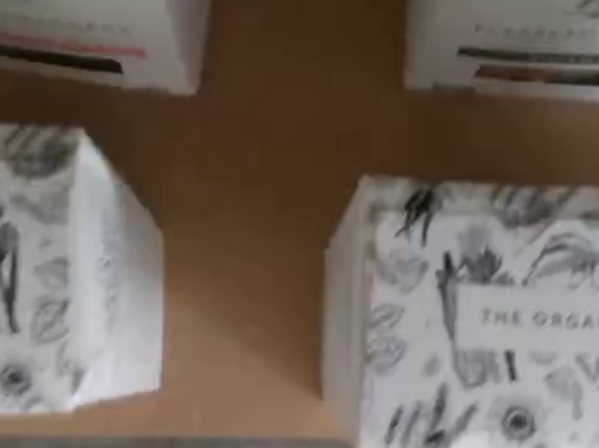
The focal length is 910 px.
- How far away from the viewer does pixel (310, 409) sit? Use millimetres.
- Roughly 388 millimetres.
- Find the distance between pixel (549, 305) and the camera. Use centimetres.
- About 20.7 centimetres.
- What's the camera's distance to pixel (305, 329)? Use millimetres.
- 391 millimetres, roughly.
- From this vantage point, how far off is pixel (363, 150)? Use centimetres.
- It's 40.4 centimetres away.
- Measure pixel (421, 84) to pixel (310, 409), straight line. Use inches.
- 5.9 inches
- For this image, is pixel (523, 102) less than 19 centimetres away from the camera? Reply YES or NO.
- NO
